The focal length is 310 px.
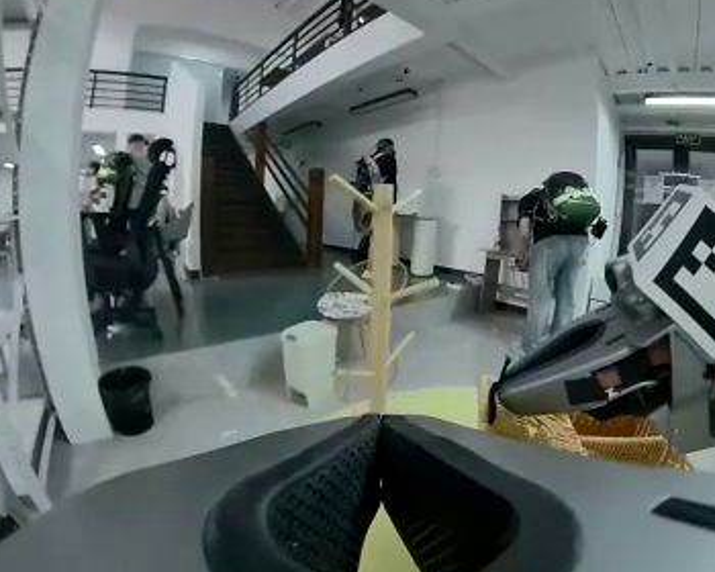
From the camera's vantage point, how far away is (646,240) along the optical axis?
0.153 m

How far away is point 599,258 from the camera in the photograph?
2.914 meters

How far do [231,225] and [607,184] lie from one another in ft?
15.443

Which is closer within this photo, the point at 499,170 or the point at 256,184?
the point at 499,170

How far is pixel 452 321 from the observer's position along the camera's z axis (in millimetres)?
3013

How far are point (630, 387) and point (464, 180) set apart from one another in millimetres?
3711

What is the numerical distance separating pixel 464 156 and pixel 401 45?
1501 millimetres

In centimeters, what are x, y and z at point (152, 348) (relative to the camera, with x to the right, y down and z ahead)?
(-110.7, 34.8, 150.7)

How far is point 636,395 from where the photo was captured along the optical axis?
175 mm

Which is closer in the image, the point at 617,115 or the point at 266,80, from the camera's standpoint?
the point at 617,115

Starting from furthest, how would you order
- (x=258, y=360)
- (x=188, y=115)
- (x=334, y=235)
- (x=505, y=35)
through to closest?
(x=334, y=235) → (x=188, y=115) → (x=505, y=35) → (x=258, y=360)

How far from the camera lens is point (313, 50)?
3.851 meters

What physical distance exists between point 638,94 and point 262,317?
5.069 metres

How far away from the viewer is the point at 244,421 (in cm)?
147.7

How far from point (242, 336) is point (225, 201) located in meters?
3.179

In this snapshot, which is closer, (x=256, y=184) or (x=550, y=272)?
(x=550, y=272)

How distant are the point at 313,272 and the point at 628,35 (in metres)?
4.080

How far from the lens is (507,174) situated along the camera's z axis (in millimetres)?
3014

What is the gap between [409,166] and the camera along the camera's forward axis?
4.016 meters

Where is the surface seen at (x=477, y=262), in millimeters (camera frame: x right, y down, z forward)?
(1430, -272, 3522)

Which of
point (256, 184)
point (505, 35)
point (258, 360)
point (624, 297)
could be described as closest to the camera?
point (624, 297)

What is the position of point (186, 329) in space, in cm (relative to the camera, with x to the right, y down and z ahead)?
(-105.7, 28.2, 179.7)

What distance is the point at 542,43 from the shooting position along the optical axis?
223.0cm
